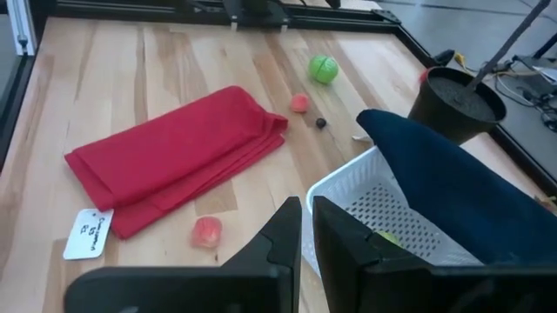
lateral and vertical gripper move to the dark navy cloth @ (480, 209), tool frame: right by 7.2in, down by 3.3in
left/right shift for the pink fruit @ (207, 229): left by 3.2in
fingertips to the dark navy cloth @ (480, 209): 9.6in
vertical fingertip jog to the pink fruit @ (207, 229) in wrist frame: down by 4.3in
